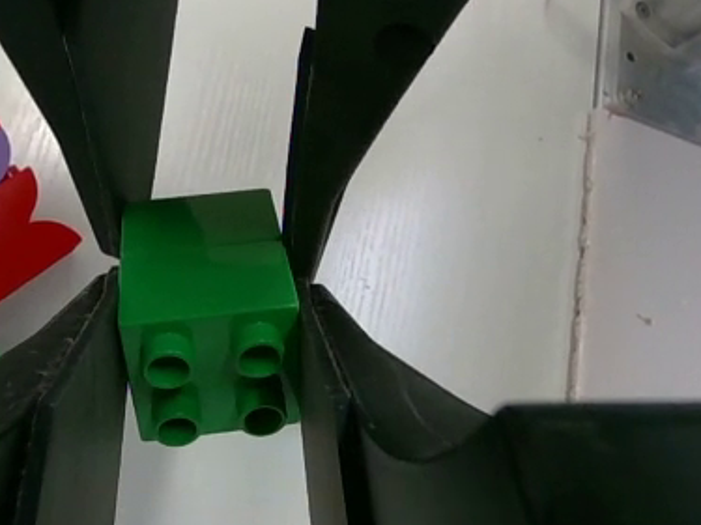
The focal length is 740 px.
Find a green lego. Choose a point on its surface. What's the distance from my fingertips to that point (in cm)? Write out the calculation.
Where the fingertips would meet: pixel (215, 301), depth ≈ 14.9 cm
Green lego: pixel (210, 303), depth ≈ 13.1 cm
Forward = object depth - fingertip depth = 13.1 - 14.9 = -1.8 cm
Right of the fingertips ≈ 0.0 cm
Down from the fingertips ≈ -0.2 cm
Distance = sqrt(forward^2 + right^2 + down^2) = sqrt((-1.8)^2 + 0.0^2 + (-0.2)^2) = 1.8 cm
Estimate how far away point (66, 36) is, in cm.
11.6
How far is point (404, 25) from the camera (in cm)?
9.6
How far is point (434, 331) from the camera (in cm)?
37.3
